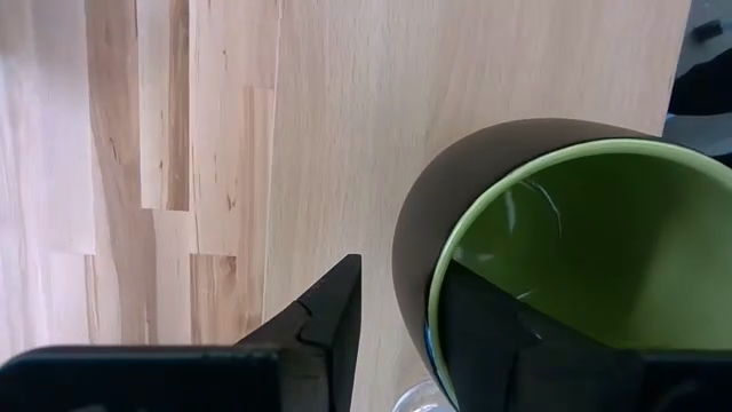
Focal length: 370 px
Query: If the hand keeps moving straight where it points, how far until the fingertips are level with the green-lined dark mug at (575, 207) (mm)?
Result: 42
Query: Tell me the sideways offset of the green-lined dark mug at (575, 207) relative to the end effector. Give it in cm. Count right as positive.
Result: 7.3
